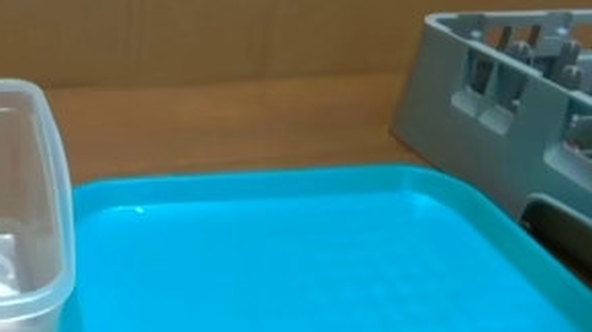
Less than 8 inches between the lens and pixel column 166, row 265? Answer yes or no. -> No.
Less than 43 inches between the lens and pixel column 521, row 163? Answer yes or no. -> Yes.
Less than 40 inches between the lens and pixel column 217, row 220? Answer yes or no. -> Yes.
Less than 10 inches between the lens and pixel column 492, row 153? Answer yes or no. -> No.
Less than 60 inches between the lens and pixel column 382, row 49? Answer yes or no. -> Yes.
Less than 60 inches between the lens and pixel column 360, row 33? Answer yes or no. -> Yes.
